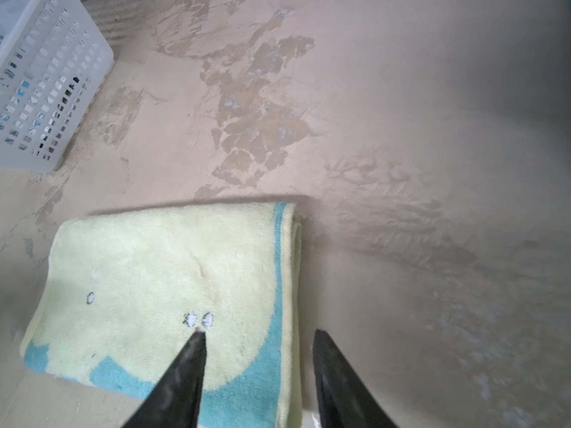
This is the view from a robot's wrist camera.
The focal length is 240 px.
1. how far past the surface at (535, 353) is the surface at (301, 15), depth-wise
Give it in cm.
11.0 cm.
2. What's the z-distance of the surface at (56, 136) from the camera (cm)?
28.9 cm.
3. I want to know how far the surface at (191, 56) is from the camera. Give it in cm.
27.4 cm.
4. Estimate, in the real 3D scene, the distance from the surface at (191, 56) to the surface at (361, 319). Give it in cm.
30.8 cm.
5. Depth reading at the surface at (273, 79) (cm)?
22.1 cm.
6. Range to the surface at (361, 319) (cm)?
14.7 cm.
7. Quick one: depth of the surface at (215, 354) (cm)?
15.5 cm.
